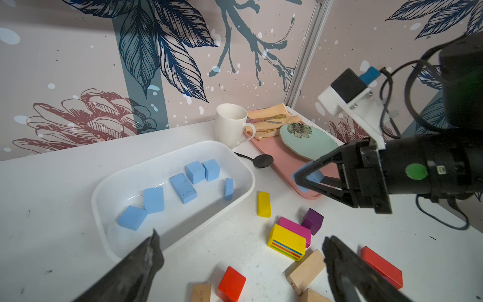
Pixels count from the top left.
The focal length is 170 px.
If you cut the photo vertically between the red block at (388, 271) and the blue cube at (133, 216), would the blue cube at (133, 216) be on the left-hand piece? Return JSON.
Answer:
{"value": "yes"}
A card covers exactly one half of the image, left or right. Which half must it be if the red block at (388, 271) is showing? Return JSON.
Answer:
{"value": "left"}
Turn the image a quarter turn counterclockwise. Which of the blue cube at (133, 216) or the red block at (388, 271) would then be further left? Return JSON.
Answer:
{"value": "the blue cube"}
